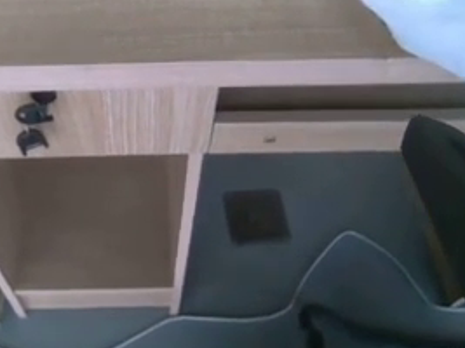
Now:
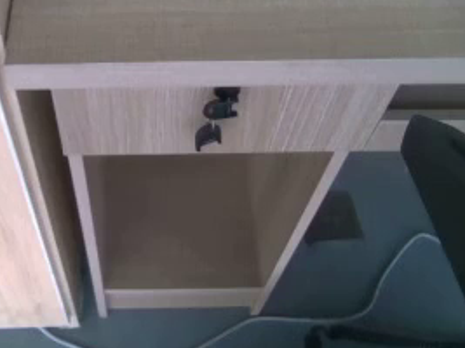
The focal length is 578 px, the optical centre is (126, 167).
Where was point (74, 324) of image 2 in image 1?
out of view
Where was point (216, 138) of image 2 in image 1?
[41, 142]
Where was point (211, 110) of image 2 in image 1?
[23, 115]
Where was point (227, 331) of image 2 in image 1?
[144, 331]
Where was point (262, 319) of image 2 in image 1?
[183, 318]
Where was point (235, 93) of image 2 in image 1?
[52, 97]
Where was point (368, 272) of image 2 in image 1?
[289, 270]
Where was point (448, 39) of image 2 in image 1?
[252, 40]
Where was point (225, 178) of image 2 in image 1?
[144, 177]
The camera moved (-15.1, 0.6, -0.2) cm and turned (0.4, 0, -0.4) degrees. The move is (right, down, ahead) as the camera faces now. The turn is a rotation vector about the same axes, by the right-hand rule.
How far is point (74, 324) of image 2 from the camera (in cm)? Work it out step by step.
Same point in image 1: out of view, so can't triangulate
Depth ≈ 99.2 cm
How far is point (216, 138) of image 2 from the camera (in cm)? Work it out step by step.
Same point in image 1: (41, 142)
Lens distortion: small
Corrected for the turn = (41, 142) rotated by (-0.4, 0, 0.4) degrees = (41, 145)
Shift in x = 41 - 216 = -175 px
Pixels from centre = 41 - 126 = -85 px
Depth = (focal length * move right - pixels from centre * move ahead) / shift = (578 * (-15.1) - (-85) * (-0.2)) / (-175) = (-8727.8 - 17) / (-175) = -8744.8 / (-175) = 50.0 cm
